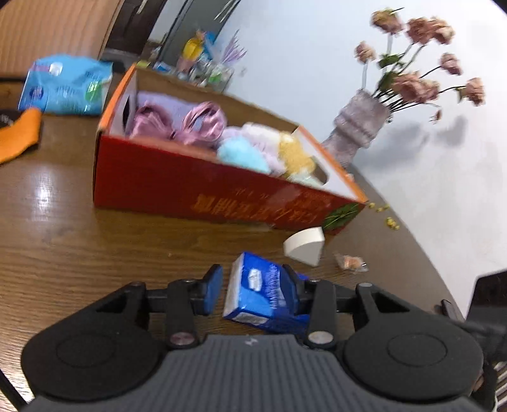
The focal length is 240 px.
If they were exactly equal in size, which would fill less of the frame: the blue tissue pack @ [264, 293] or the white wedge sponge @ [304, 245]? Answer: the white wedge sponge
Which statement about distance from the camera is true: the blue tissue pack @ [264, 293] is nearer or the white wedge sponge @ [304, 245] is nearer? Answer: the blue tissue pack is nearer
